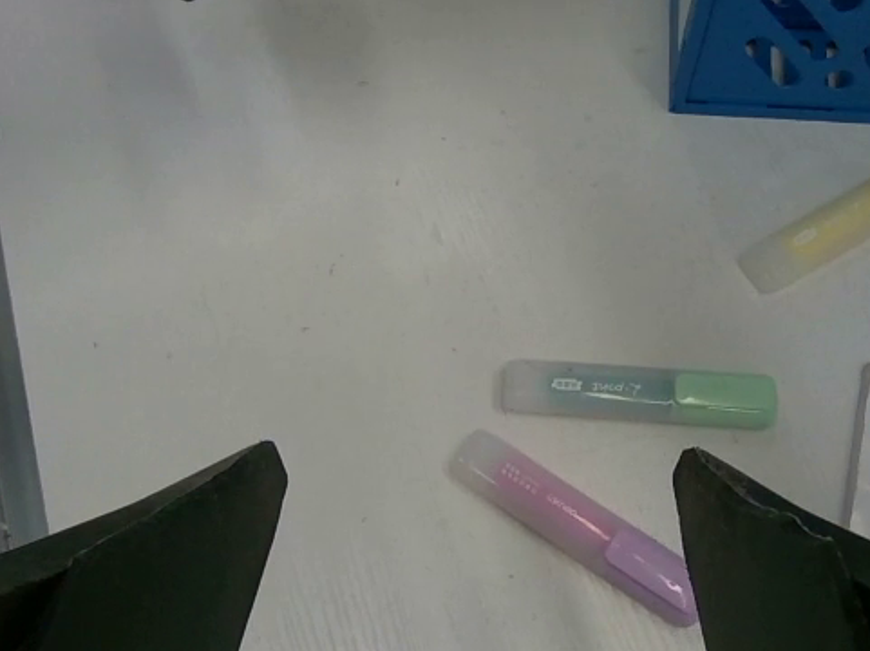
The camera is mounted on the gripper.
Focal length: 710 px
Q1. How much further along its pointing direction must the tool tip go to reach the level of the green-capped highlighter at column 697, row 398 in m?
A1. Measured along the approach axis, the fingertips are short of the green-capped highlighter at column 697, row 398 by 0.11 m.

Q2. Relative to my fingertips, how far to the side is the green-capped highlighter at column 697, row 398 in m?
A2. Relative to the jaws, the side-to-side position of the green-capped highlighter at column 697, row 398 is 0.09 m to the right.

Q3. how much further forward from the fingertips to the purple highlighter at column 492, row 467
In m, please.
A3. The along-axis distance from the fingertips to the purple highlighter at column 492, row 467 works out to 0.08 m.

